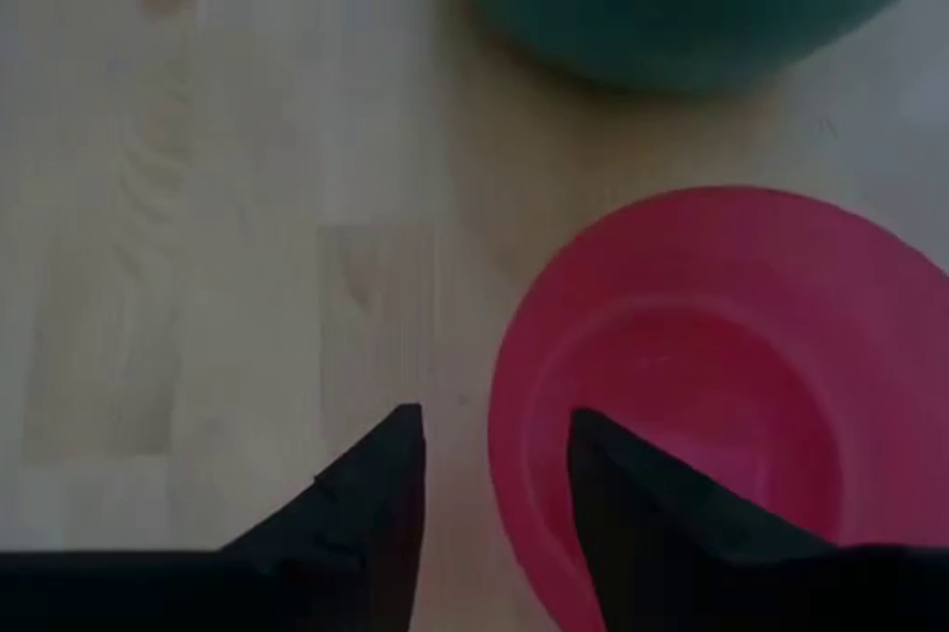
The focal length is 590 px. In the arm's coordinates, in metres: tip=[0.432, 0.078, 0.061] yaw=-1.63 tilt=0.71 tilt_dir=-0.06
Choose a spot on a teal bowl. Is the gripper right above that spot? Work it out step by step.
Teal bowl: pixel (645, 44)
Where the gripper would land: (473, 471)
Offset right in the picture: about 0.045 m
Offset up in the picture: about 0.105 m
Picture right, in the arm's axes = (cos(yaw), sin(yaw)) = (cos(-1.63), sin(-1.63)) = (-0.059, -0.998)
Picture up, in the arm's axes = (-sin(yaw), cos(yaw)) = (0.998, -0.059)
Move = offset right * picture right + offset up * picture up = 0.045 * (-0.059, -0.998) + 0.105 * (0.998, -0.059) = (0.102, -0.051) m
Target = tip + move = (0.432, 0.078) + (0.102, -0.051) = (0.534, 0.027) m
Length of the move = sqrt(0.102^2 + (-0.051)^2) = 0.114 m
Lined up (within 0.02 m)? 0.114 >= 0.02, so no
